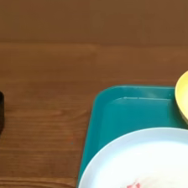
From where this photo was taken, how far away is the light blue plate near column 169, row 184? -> ~28.4 cm
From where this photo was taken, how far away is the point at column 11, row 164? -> ~32.8 cm
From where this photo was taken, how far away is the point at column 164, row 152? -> ~31.9 cm
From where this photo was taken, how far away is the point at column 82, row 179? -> ~27.6 cm
